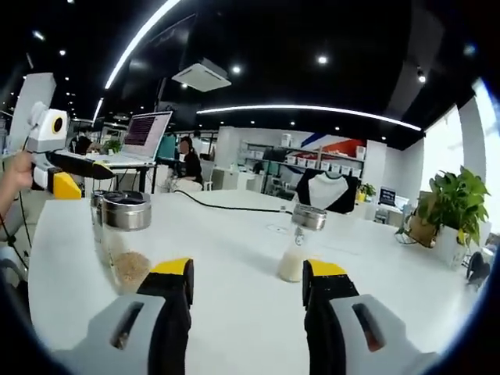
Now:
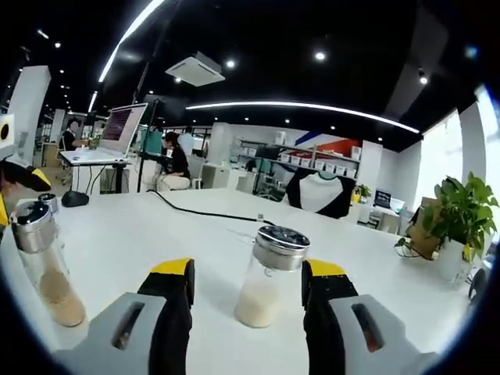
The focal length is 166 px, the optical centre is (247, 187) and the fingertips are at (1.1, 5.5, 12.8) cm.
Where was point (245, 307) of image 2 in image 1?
[286, 264]
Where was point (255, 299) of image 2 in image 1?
[294, 256]
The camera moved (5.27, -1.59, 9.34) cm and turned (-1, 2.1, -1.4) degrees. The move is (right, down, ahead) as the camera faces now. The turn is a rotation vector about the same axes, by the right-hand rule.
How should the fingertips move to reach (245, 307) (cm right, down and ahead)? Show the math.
In image 1: (286, 264)
Lens distortion: too large to triangulate
Depth by eye ≈ 15.2 cm
Right of the camera ≈ -0.2 cm
Down from the camera ≈ 13.7 cm
From the fingertips = (right, down, depth) - fingertips = (-0.2, 13.7, 15.2) - (1.1, 5.5, 12.8) = (-1.3, 8.2, 2.4) cm
Between the fingers? no
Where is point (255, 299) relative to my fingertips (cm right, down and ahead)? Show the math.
In image 1: (294, 256)
Lens distortion: too large to triangulate
Depth by eye ≈ 14.6 cm
Right of the camera ≈ 0.8 cm
Down from the camera ≈ 11.9 cm
From the fingertips = (right, down, depth) - fingertips = (0.8, 11.9, 14.6) - (1.1, 5.5, 12.8) = (-0.3, 6.4, 1.8) cm
Between the fingers? no
